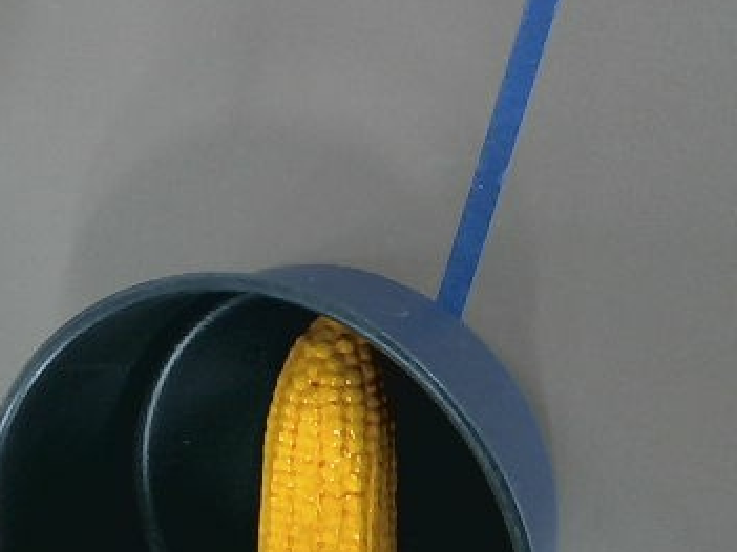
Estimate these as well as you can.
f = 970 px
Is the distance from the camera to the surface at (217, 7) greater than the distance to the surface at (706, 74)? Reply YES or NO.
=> YES
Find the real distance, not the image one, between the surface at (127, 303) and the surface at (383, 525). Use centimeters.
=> I get 11.8 centimetres.
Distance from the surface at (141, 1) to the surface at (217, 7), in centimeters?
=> Approximately 3.3 centimetres.
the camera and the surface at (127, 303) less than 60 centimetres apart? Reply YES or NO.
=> YES
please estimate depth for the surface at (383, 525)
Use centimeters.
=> The camera is 33.0 centimetres from the surface at (383, 525).
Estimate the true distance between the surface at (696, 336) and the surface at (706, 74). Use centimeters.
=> Approximately 8.1 centimetres.
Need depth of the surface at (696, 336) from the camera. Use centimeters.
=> 31.4 centimetres, roughly.
